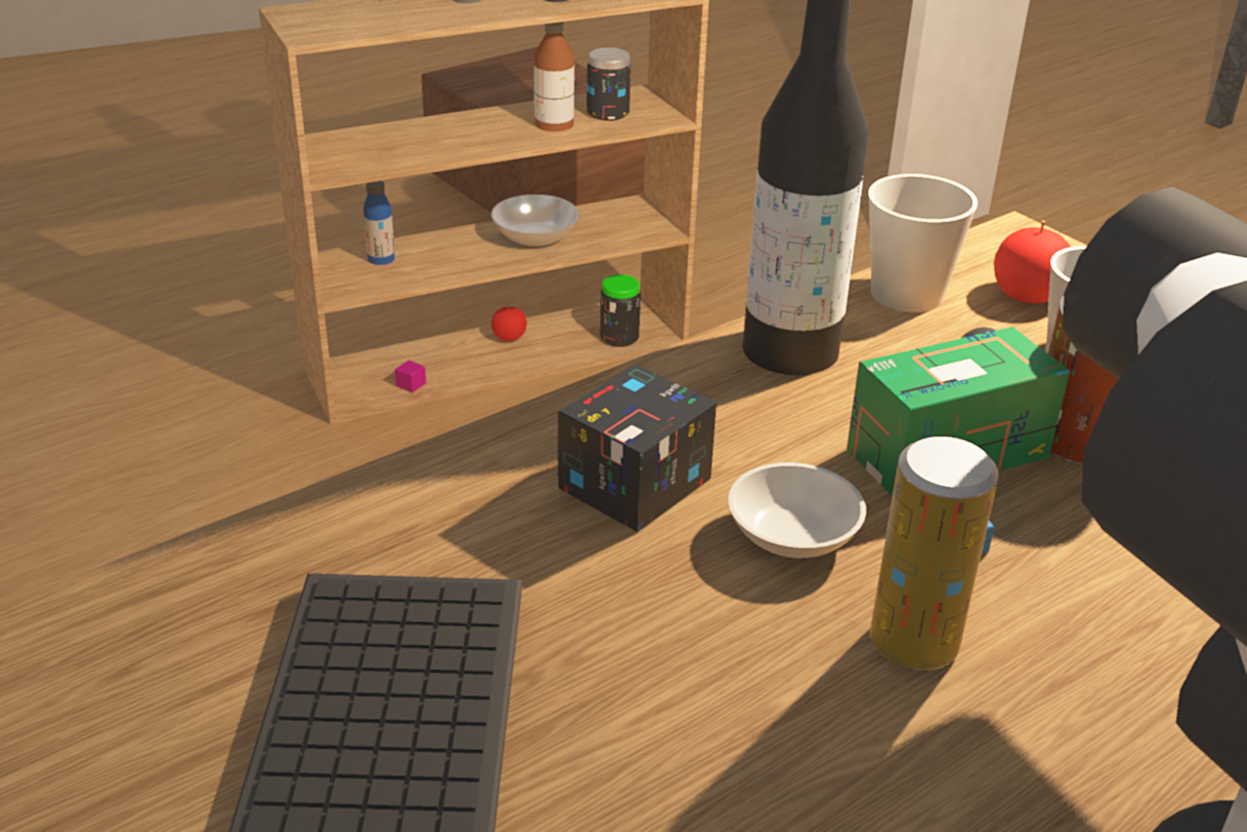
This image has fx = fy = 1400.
- the cup located at (915, 244) distance from viewpoint: 110.5 cm.
- the can located at (931, 551) camera range: 75.6 cm.
- camera range gap the spot at pixel (1091, 225) over the spot at pixel (409, 399): 63.3 cm.
- farther item, the spot at pixel (442, 159) vs the spot at pixel (577, 407): The spot at pixel (442, 159).
- the bowl located at (796, 509) depth (from camera): 92.5 cm.
